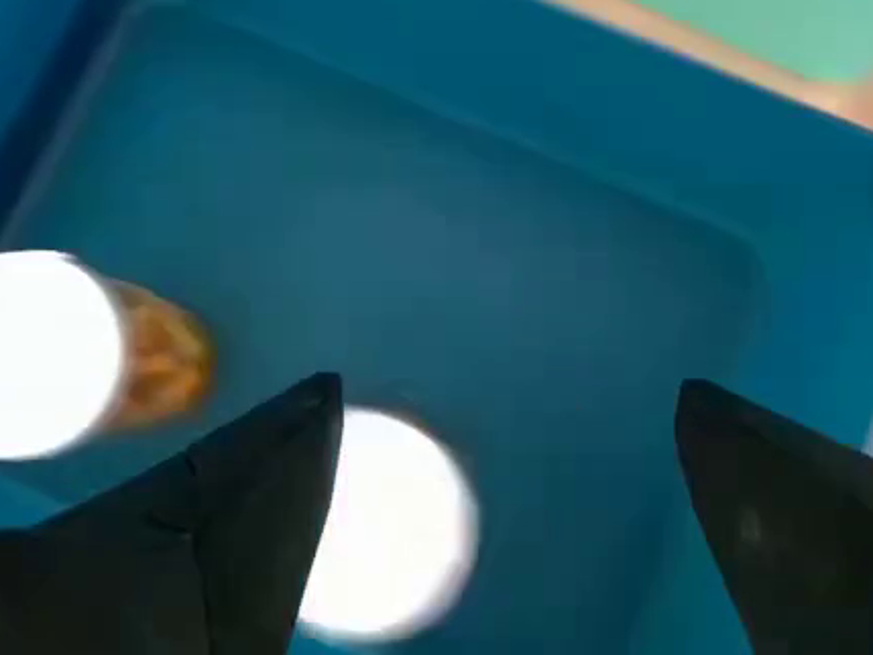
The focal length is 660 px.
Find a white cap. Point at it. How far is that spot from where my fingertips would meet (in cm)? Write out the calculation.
Where the fingertips would meet: pixel (512, 410), depth ≈ 11.0 cm
White cap: pixel (19, 340), depth ≈ 13.5 cm
Ahead = object depth - fingertip depth = 13.5 - 11.0 = 2.5 cm
Right of the fingertips ≈ -9.9 cm
Down from the fingertips ≈ -1.0 cm
Distance = sqrt(ahead^2 + right^2 + down^2) = sqrt(2.5^2 + (-9.9)^2 + (-1.0)^2) = 10.3 cm
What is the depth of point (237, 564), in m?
0.070
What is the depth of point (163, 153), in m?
0.211
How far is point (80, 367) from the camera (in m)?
0.136
